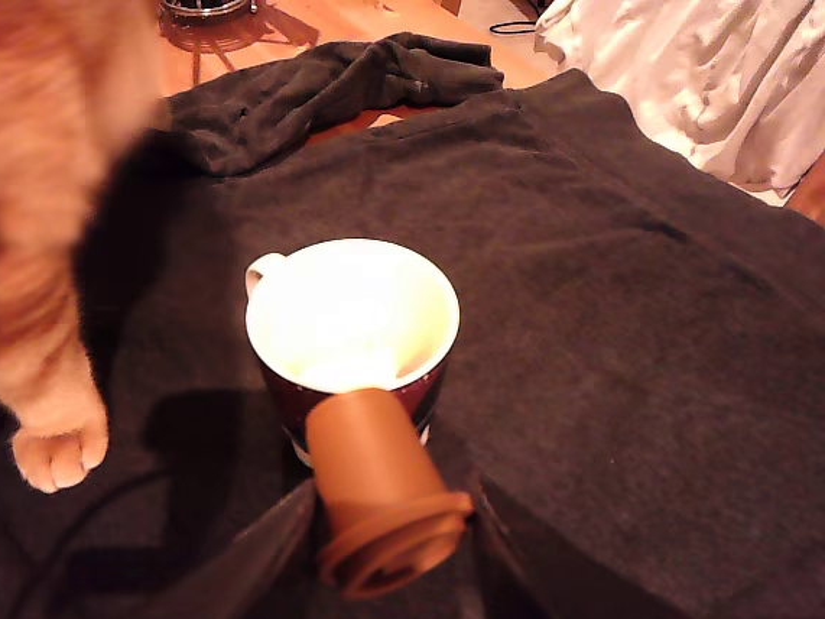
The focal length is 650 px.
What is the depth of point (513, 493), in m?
0.286
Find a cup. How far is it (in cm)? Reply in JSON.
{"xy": [348, 314], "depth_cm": 29.2}
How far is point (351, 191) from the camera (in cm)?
41.8
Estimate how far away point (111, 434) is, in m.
0.302
